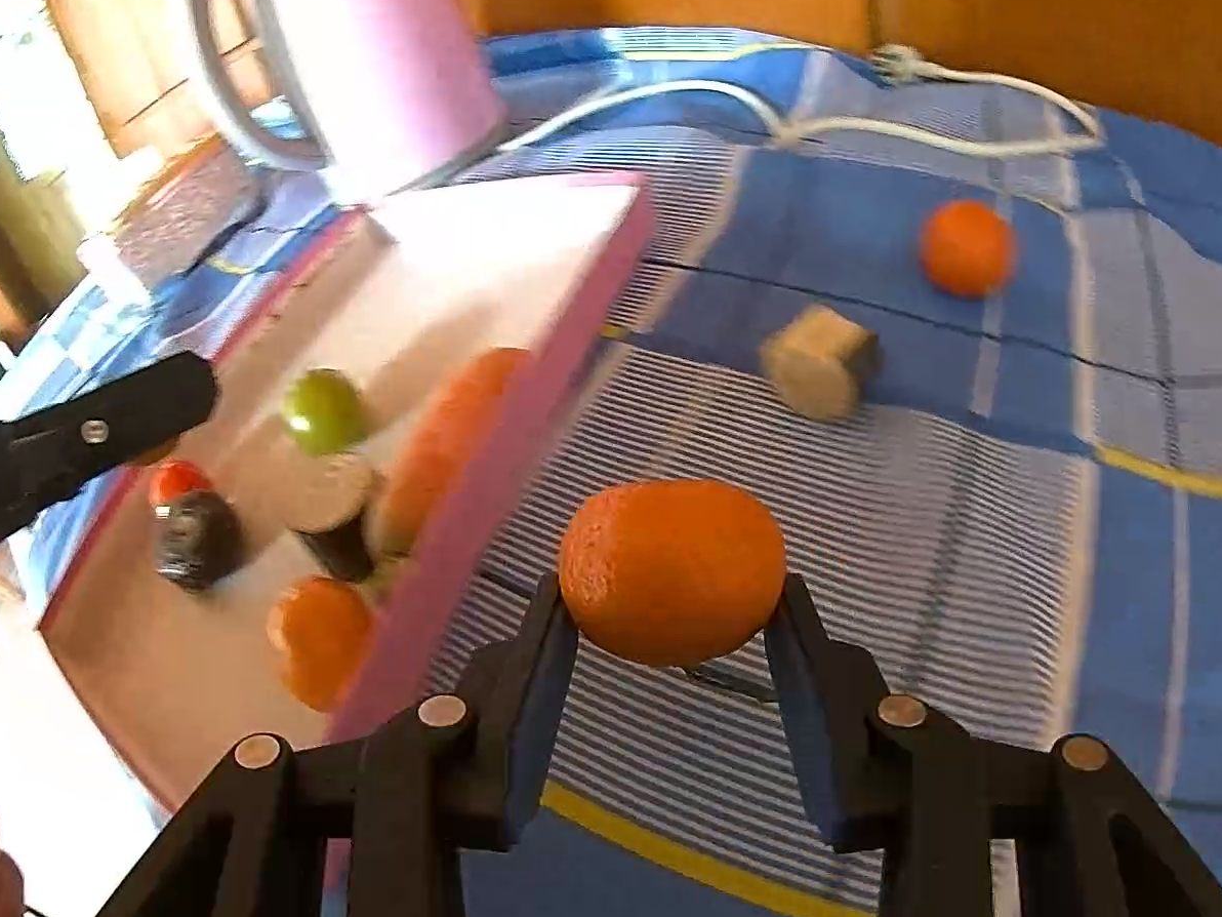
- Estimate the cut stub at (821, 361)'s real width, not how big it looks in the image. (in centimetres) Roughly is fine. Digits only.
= 3
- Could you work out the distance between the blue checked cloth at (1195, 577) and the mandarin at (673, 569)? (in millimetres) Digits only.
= 165
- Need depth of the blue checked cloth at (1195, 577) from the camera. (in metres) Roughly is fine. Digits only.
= 0.14
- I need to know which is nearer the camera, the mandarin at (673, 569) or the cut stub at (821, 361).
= mandarin
